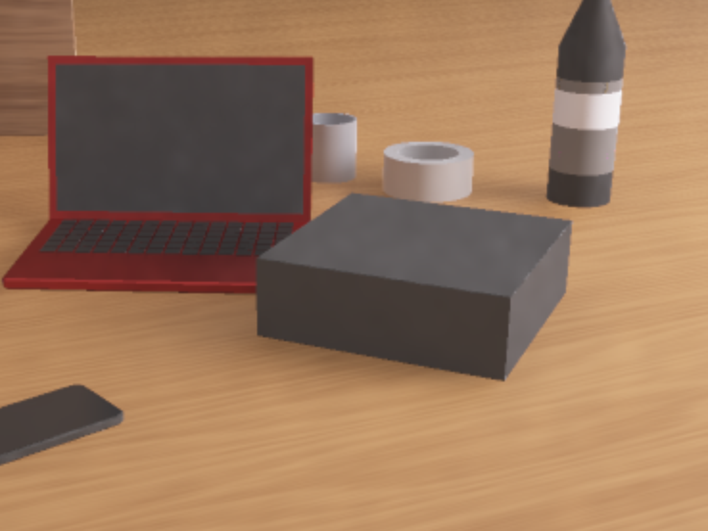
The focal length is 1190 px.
What's the straight distance from the box seen at (417, 282) over to the laptop seen at (169, 171)? Tell me briefly.
Answer:
About 0.45 m.
Work out which of the laptop seen at (169, 171) and the phone seen at (12, 432) is closer to the camera. Answer in a sentence.
Answer:
Pretty sure it's the phone.
Check which of point (540, 110) and the box seen at (417, 282) is farther from the camera. Answer in a sentence.
Answer:
Point (540, 110) sits farther back.
Give the depth of point (37, 135) relative to the camera. Tell me briefly.
Answer:
Close to 1.76 m.
Please report the distance between the lens and point (620, 160). Tell me briefly.
Answer:
1.66 m from the camera.
Now determine: point (87, 236) or point (265, 493), which is farther from the camera? Answer in a sentence.
Answer:
Point (87, 236) is further away.
what depth is point (342, 186) at
Tell me briefly.
Answer:
About 1.52 m.
How far does the camera sit from point (490, 365)? Answer in a sentence.
Answer:
Point (490, 365) sits about 0.99 m away.
